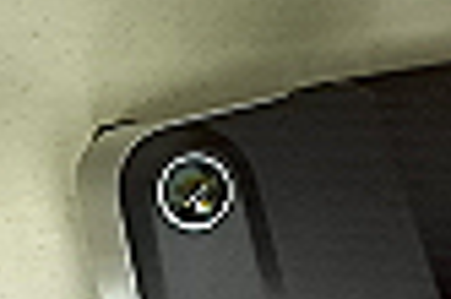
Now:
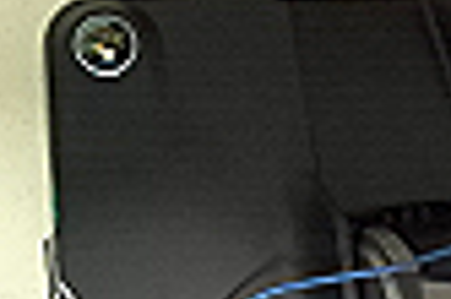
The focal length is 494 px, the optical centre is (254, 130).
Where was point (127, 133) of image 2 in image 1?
[229, 294]
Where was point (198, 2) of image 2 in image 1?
[283, 113]
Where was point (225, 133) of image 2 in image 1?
[338, 275]
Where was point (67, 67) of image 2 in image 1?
[149, 225]
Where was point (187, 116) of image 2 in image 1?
[293, 262]
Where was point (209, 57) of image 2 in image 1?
[306, 183]
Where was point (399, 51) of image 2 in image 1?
out of view
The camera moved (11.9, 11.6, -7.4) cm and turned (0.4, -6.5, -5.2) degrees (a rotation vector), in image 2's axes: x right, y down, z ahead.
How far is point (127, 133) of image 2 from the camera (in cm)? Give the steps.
Same point in image 1: (229, 294)
Lens distortion: small
With the camera's turn undone = (229, 294) rotated by (-0.4, 6.5, 5.2) degrees = (270, 297)
Shift in y = 297 - 133 = 164 px
Pixels from centre = 297 - 130 = 167 px
Depth = (focal length * move down - pixels from centre * move ahead) / shift = (494 * 11.6 - 167 * (-7.4)) / 164 = (5730.4 - (-1235.8)) / 164 = 6966.2 / 164 = 42.5 cm
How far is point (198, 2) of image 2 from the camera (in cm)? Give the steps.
Same point in image 1: (283, 113)
Lens distortion: small
With the camera's turn undone = (283, 113) rotated by (-0.4, 6.5, 5.2) degrees = (341, 122)
Shift in x = 341 - 198 = 143 px
Pixels from centre = 341 - 254 = 87 px
Depth = (focal length * move right - pixels from centre * move ahead) / shift = (494 * 11.9 - 87 * (-7.4)) / 143 = (5878.6 - (-643.8)) / 143 = 6522.4 / 143 = 45.6 cm
